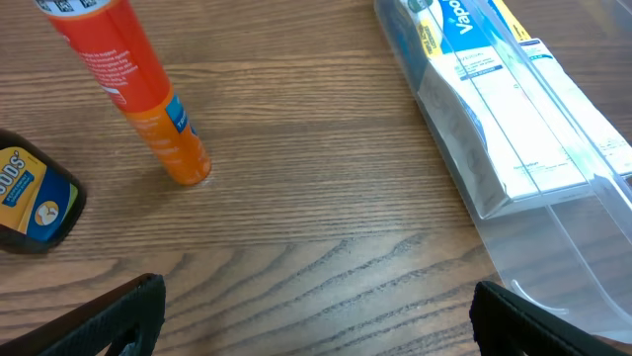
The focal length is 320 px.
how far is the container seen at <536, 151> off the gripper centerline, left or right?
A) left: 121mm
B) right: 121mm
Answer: B
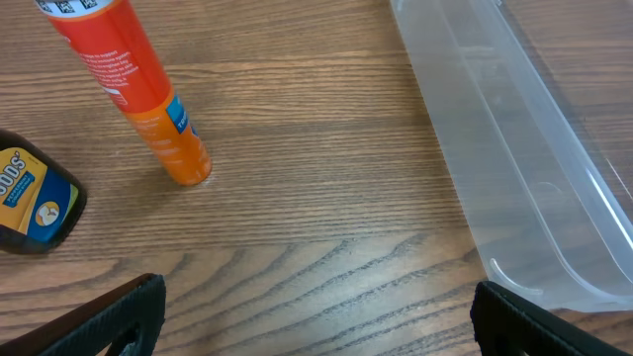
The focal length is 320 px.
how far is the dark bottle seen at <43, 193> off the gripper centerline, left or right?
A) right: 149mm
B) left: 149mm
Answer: B
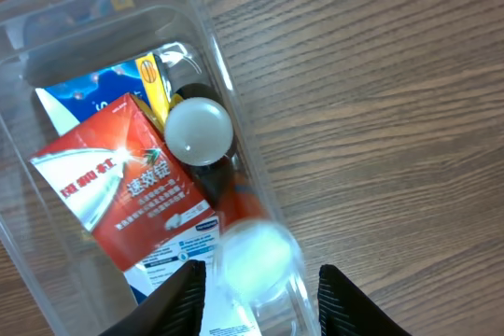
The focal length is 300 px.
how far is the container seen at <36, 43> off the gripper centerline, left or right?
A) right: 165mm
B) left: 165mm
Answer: B
